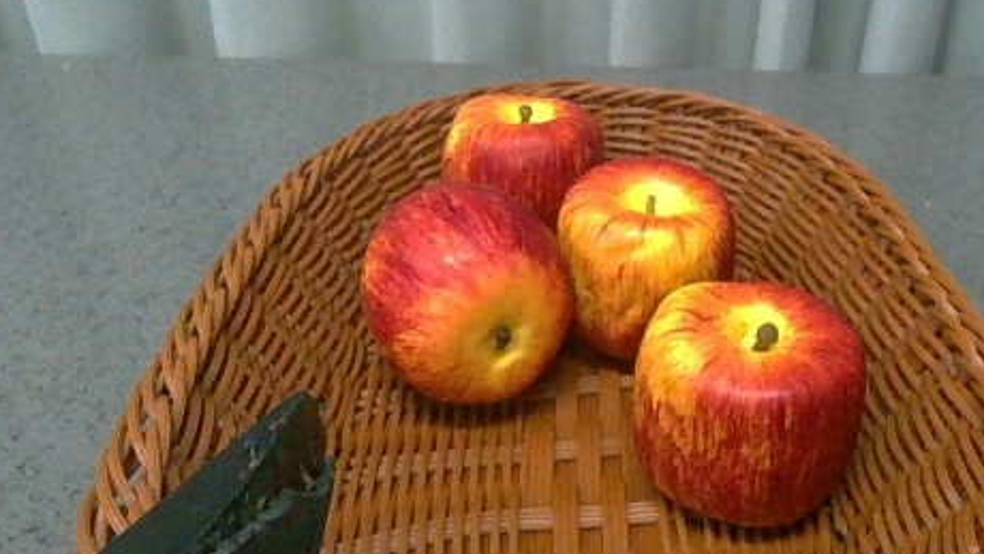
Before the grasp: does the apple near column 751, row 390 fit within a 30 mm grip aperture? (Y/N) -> N
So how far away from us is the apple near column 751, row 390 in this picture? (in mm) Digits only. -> 231
